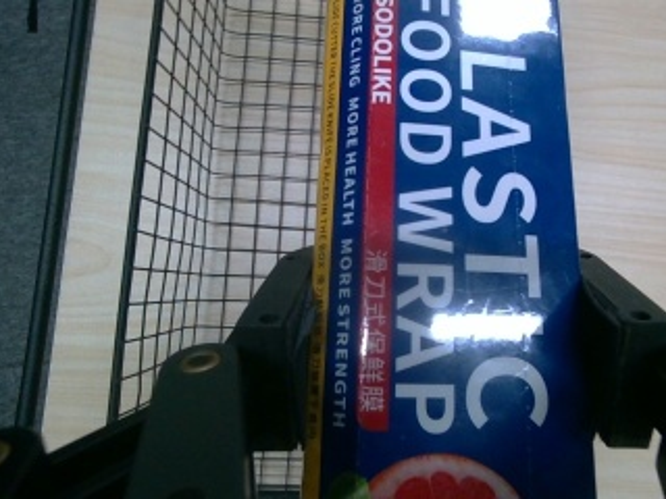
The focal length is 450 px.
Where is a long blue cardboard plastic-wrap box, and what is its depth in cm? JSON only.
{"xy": [448, 404], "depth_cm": 8.0}
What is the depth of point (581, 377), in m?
0.085
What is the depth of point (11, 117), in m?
0.844
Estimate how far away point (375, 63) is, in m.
0.094
